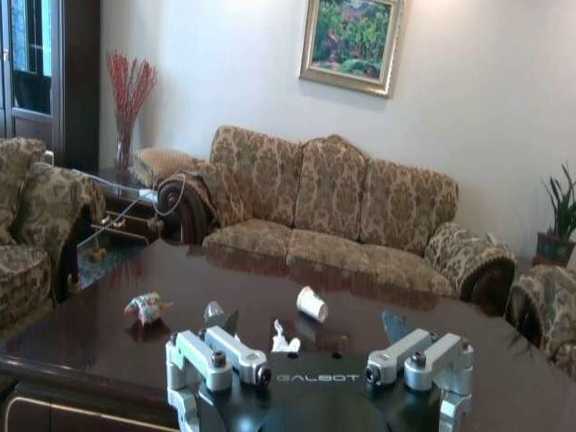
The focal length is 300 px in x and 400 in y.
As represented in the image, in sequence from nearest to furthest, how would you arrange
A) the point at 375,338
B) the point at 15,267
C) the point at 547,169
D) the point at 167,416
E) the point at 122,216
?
the point at 167,416
the point at 375,338
the point at 15,267
the point at 122,216
the point at 547,169

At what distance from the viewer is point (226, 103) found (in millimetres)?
2740

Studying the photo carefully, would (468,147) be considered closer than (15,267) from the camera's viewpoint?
No

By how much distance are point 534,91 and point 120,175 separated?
11.799ft

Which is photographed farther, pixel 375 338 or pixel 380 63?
pixel 380 63

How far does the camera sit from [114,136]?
111.89 inches

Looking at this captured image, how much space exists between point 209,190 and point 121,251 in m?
0.758

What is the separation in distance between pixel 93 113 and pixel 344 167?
230.1cm

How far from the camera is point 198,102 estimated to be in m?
2.754

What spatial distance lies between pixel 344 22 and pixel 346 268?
1.669 metres

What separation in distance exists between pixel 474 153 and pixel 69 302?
2991mm

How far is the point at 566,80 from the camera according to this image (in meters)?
2.519

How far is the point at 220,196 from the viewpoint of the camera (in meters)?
2.060

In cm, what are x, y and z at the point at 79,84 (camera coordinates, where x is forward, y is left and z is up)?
(254.0, 177.2, 83.5)

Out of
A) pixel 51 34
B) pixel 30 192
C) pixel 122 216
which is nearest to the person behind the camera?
pixel 30 192

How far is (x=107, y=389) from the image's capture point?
679 millimetres

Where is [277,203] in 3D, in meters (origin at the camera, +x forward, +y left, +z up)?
(2.445, 0.084, 0.079)

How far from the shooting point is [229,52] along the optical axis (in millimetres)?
2685

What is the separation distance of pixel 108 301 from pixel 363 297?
983 millimetres

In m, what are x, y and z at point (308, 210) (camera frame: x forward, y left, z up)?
(2.445, -0.171, 0.034)

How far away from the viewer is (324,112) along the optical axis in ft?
8.837

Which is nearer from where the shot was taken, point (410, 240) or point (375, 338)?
point (375, 338)

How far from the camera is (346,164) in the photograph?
8.084 ft
